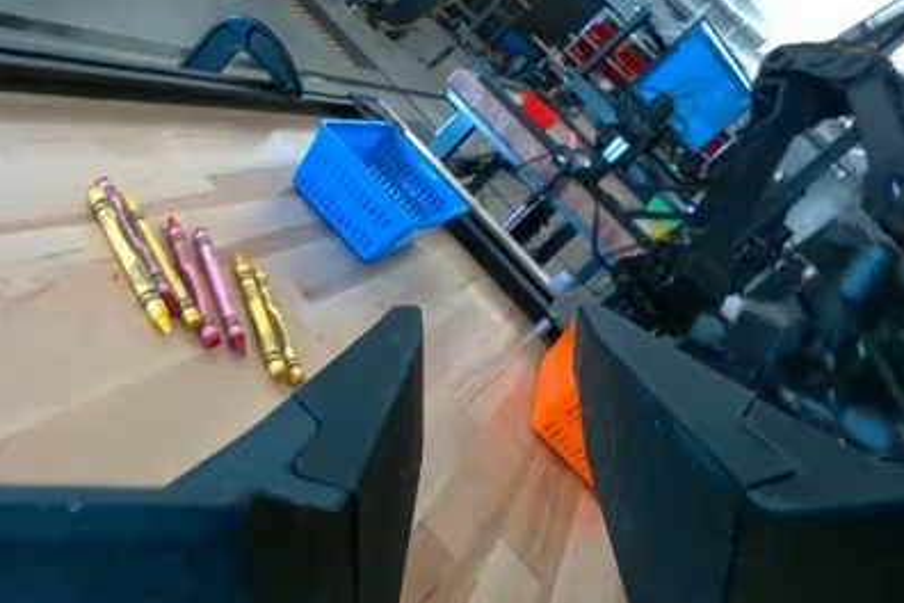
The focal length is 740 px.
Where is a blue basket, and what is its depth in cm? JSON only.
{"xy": [368, 179], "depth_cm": 54.7}
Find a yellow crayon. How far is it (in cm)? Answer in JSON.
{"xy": [144, 288], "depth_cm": 35.6}
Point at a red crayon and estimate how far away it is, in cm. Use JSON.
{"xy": [186, 256], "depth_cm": 39.7}
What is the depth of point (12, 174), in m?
0.35
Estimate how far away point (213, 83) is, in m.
0.58
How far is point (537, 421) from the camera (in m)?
0.57
